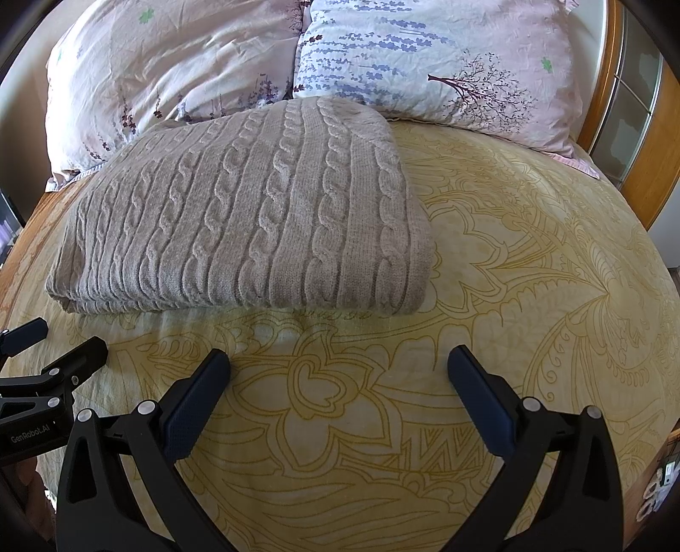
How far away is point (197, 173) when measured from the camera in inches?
4.89

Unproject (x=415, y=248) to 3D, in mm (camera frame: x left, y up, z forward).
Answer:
(-31, 11, 104)

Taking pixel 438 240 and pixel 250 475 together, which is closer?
pixel 250 475

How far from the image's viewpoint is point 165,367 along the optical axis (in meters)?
0.107

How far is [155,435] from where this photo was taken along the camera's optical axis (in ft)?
0.169

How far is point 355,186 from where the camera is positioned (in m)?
0.124

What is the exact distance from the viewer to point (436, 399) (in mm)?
102

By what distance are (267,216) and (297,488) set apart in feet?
0.394

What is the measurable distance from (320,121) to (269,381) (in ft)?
0.551

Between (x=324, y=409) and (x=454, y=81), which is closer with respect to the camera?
(x=324, y=409)

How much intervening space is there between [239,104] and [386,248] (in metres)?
0.283

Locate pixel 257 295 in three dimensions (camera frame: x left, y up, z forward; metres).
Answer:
(0.033, -0.008, 0.102)

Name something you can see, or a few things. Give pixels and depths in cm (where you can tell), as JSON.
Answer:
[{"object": "wooden headboard", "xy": [655, 170]}, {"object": "grey cable-knit sweater", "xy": [251, 212]}, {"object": "yellow patterned bedspread", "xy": [489, 263], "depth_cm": 14.6}]

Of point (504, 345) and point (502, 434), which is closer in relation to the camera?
point (502, 434)

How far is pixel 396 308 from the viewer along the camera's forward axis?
0.338ft

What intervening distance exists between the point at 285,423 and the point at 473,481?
0.088 m

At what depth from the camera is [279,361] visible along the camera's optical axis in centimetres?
11.4

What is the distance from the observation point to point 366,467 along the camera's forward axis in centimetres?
8.6
